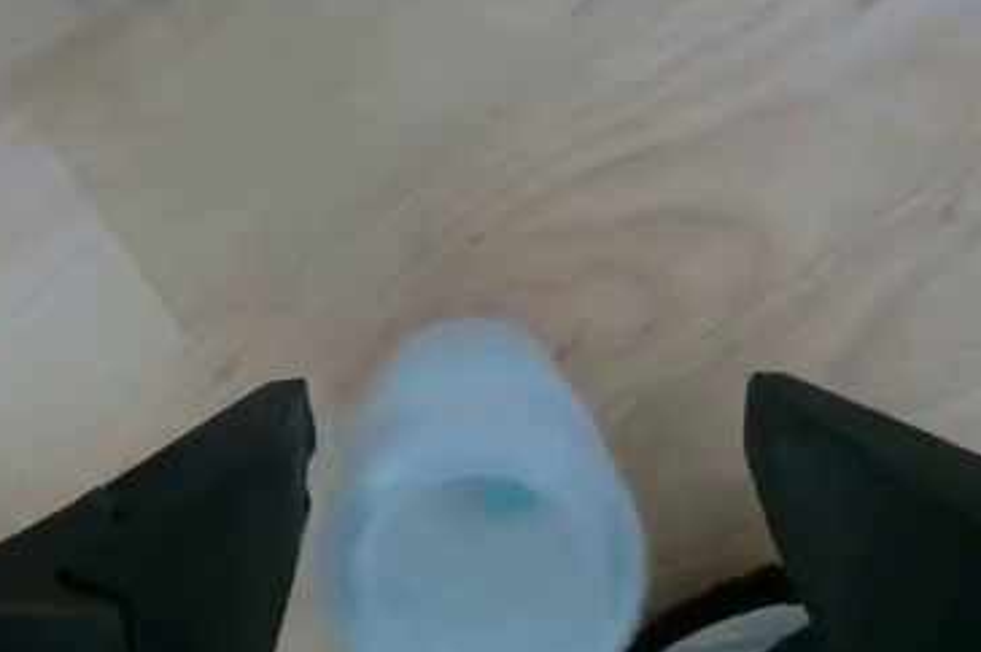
Input: Figure out the three-component gripper-frame offset to the white bottle located at (432, 602). A rough figure will do.
Output: left: 1 cm, then down: 1 cm, then back: 2 cm
